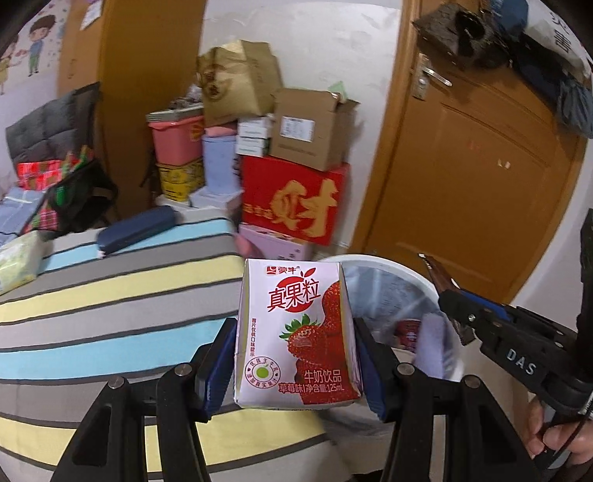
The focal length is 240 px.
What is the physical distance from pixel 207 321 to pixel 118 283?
0.148 metres

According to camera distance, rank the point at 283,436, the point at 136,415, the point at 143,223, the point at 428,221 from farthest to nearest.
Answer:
the point at 428,221 > the point at 143,223 > the point at 283,436 > the point at 136,415

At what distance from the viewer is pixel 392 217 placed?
0.905 metres

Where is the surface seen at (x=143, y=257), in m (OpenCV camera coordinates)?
(-0.223, 0.020, 0.297)

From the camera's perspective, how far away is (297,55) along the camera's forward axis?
0.743 m

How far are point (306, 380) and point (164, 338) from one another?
0.193 metres

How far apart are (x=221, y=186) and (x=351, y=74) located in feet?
2.271

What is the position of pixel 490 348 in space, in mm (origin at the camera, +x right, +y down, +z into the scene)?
(97, 50, 81)

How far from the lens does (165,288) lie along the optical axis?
258 millimetres

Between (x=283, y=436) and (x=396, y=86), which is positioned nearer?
(x=283, y=436)

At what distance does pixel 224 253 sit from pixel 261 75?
0.696m

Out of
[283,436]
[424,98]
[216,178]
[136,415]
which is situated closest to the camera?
[136,415]

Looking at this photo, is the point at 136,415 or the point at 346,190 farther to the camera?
the point at 346,190

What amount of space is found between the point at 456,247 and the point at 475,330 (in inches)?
36.34

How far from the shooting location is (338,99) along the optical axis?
63.2 centimetres

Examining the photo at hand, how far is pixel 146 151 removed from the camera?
34.38 inches

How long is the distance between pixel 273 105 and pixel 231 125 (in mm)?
189

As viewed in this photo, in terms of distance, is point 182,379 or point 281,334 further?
point 281,334

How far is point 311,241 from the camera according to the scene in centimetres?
96.3

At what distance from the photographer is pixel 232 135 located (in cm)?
84.8

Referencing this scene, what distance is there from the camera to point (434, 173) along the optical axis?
0.747 meters

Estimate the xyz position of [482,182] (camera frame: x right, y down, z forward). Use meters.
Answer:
(0.686, -0.235, 0.670)

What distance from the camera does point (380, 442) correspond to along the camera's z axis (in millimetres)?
241
